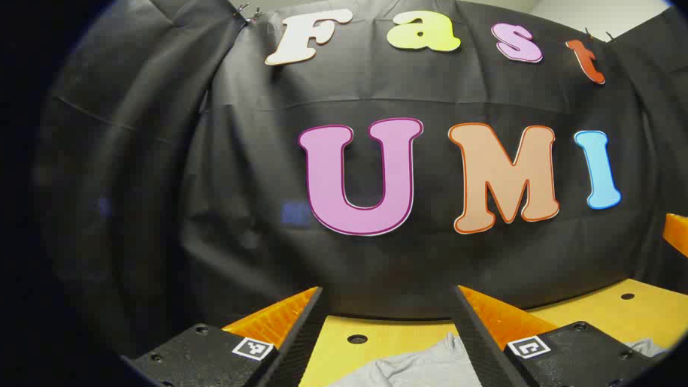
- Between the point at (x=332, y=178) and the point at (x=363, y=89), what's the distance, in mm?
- 297 millimetres
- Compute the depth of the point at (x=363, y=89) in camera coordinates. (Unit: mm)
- 619 millimetres
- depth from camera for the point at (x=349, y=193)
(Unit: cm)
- 60.6 centimetres
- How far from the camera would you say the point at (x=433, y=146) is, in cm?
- 56.0 centimetres
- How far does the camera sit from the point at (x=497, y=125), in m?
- 0.526 metres
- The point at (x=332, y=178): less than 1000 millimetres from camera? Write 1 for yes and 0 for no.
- 1
